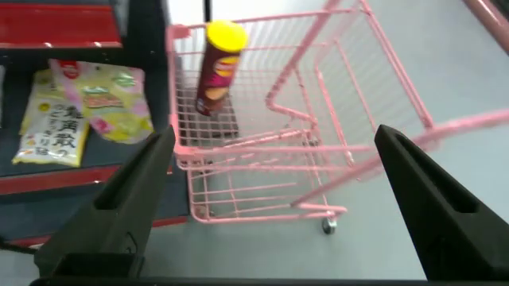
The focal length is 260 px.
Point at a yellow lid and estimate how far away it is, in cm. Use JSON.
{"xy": [227, 35], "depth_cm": 43.4}
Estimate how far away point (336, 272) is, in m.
1.06
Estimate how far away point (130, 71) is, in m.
0.51
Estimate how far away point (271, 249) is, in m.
1.06
